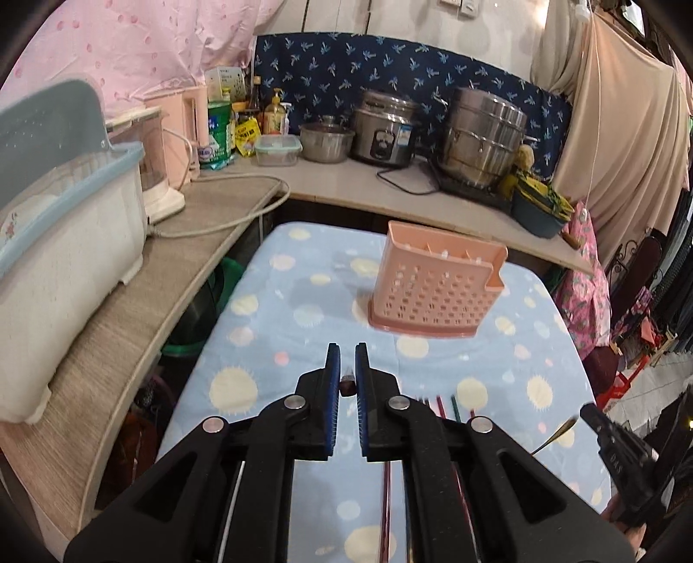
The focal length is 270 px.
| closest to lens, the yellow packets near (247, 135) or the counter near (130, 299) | The counter |
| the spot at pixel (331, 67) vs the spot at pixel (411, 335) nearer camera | The spot at pixel (411, 335) |
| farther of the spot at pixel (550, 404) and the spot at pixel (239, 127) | The spot at pixel (239, 127) |
